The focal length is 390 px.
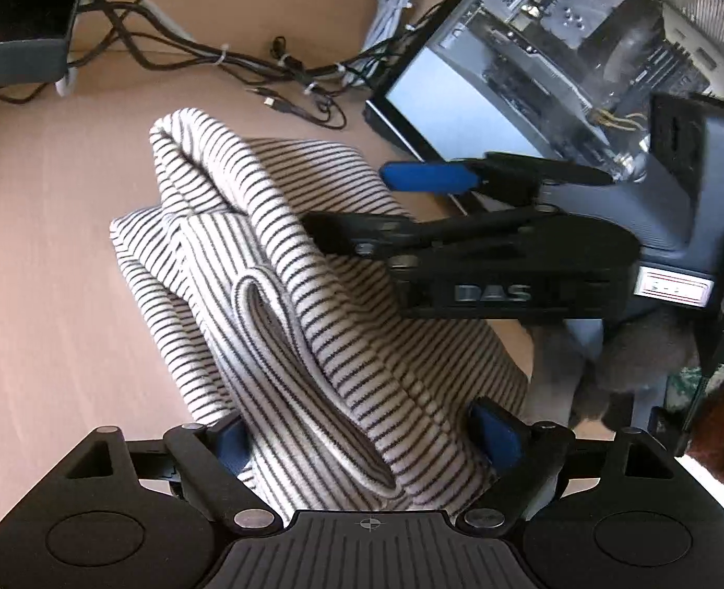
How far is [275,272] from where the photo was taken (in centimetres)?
12.1

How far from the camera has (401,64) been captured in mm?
398

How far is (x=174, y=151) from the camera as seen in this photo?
13.1cm

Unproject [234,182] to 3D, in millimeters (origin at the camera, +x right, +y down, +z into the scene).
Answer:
(-44, -39, 126)

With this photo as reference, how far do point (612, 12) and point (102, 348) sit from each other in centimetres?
46.5

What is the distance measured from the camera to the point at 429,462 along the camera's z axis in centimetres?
10.5

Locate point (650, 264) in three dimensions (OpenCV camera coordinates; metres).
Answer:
(0.096, -0.011, 0.104)

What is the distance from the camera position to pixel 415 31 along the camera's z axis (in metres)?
0.392

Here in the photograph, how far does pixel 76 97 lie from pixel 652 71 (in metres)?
0.481

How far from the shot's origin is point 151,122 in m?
0.232

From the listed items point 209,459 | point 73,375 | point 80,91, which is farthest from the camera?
point 80,91

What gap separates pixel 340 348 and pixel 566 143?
0.346 metres

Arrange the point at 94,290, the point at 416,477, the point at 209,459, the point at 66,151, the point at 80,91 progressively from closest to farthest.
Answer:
the point at 209,459
the point at 416,477
the point at 94,290
the point at 66,151
the point at 80,91

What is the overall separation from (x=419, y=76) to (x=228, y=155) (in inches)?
13.96

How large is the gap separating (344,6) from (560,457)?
0.472 meters

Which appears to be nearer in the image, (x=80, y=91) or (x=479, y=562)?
(x=479, y=562)

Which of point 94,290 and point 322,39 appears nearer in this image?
point 94,290

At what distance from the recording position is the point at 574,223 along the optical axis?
11.8cm

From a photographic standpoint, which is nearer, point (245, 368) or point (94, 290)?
point (245, 368)

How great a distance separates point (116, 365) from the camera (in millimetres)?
138

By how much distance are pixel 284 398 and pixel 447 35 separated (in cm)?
45.3

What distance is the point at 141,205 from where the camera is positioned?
190 mm

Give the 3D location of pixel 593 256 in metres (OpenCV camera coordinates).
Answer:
(0.071, -0.012, 0.105)
